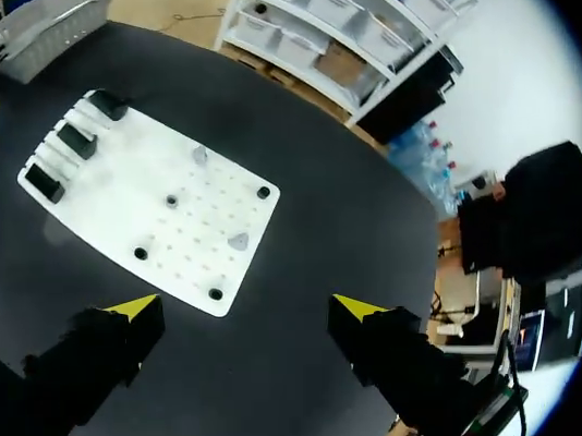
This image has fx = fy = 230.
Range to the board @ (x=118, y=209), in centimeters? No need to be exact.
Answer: 18 centimeters
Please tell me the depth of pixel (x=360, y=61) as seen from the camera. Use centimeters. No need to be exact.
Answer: 128 centimeters
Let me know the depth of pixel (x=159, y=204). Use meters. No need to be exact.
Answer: 0.20 meters
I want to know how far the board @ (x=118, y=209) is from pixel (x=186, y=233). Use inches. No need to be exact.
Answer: 3 inches
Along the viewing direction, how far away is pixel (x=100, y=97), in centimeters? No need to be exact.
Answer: 17 centimeters
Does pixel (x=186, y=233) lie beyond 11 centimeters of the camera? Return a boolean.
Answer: true
